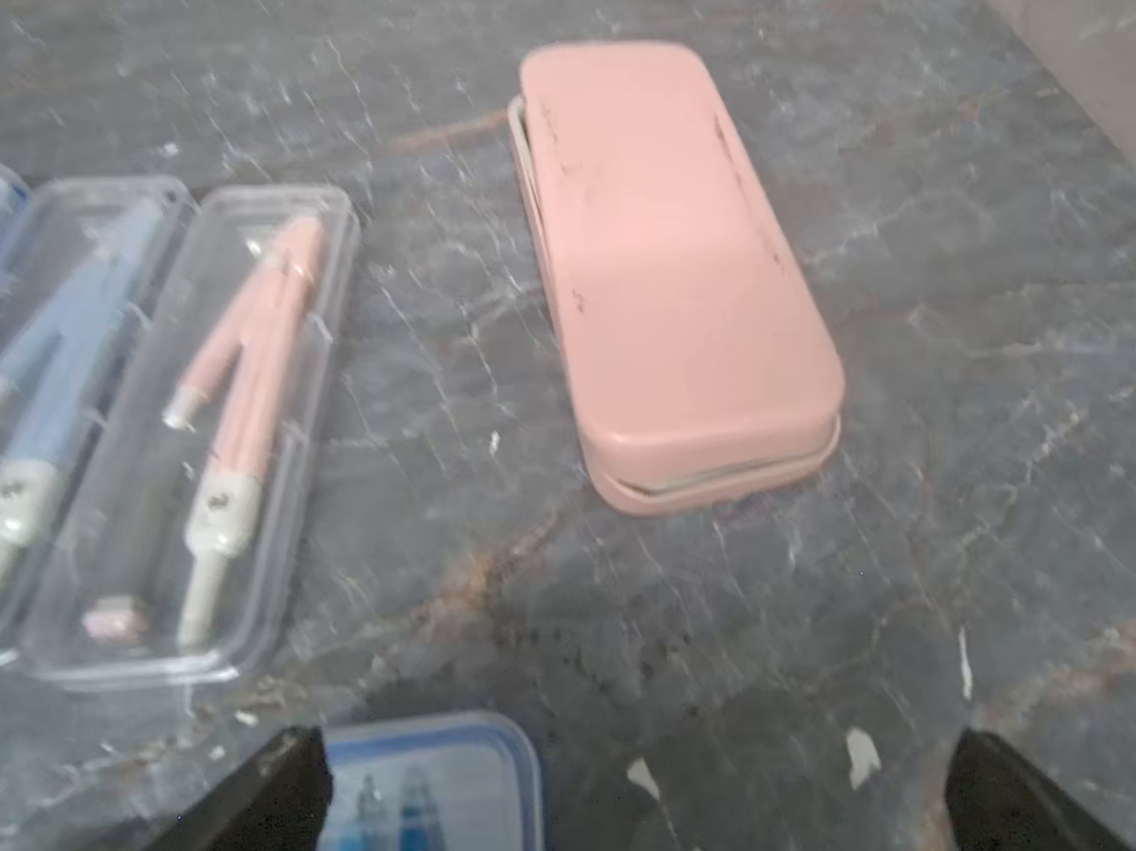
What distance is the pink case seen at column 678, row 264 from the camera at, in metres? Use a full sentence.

The estimated depth of the pink case seen at column 678, row 264 from the camera is 0.183 metres.

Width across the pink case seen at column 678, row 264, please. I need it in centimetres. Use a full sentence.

The pink case seen at column 678, row 264 has a width of 7.2 centimetres.

